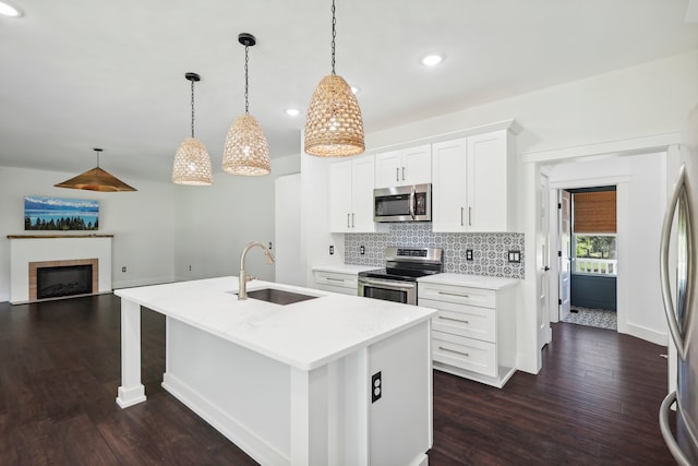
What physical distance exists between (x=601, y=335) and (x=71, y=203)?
373 inches

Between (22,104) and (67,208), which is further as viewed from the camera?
(67,208)

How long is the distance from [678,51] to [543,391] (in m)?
2.69

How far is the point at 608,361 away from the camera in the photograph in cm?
338

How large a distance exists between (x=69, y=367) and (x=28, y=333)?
1.78 meters

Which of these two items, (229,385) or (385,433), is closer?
(385,433)

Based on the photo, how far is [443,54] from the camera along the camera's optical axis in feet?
7.99

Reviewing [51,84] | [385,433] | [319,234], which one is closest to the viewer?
[385,433]

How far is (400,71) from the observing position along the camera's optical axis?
2.70 meters

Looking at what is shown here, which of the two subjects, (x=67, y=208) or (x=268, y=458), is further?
(x=67, y=208)

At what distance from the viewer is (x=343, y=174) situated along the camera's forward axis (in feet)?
13.8

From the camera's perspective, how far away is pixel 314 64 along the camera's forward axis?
2.61m

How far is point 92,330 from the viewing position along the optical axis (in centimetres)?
452

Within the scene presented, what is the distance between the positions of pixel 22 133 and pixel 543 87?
5979 mm

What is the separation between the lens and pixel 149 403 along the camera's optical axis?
2.63m

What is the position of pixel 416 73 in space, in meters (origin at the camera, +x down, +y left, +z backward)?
(-1.27, -0.53, -2.74)

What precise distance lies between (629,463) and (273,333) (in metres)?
2.12

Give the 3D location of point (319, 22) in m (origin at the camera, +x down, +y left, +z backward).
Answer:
(-1.26, 0.18, -2.06)

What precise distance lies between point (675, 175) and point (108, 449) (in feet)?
13.5

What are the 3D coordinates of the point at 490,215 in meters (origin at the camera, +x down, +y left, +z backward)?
(-0.16, -1.27, -3.09)

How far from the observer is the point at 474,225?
318 cm

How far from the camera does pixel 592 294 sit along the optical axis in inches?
220

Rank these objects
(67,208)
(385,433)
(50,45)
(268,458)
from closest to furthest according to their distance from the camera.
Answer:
1. (385,433)
2. (268,458)
3. (50,45)
4. (67,208)
